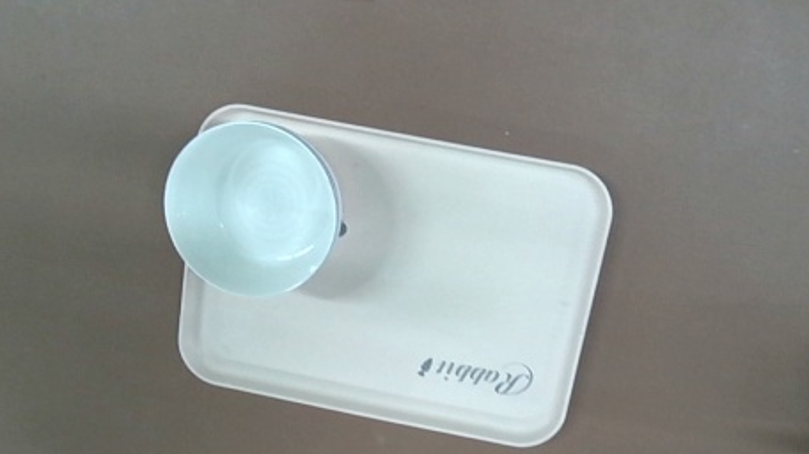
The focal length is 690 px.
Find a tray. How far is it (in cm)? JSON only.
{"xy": [442, 318], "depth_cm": 53.0}
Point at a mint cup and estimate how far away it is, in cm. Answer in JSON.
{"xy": [252, 203], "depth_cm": 50.3}
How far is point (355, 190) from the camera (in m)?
0.51
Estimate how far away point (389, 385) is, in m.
0.55
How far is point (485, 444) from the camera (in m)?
0.55
